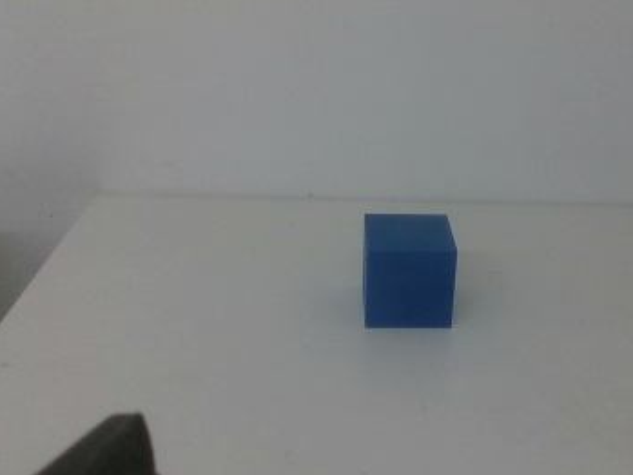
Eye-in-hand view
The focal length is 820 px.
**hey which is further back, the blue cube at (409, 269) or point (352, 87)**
Point (352, 87)

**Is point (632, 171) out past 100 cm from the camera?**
Nope

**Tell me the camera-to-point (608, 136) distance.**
Approx. 61.5 cm

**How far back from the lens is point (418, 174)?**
Approx. 63.8 cm

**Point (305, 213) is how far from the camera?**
Approx. 63.7 cm

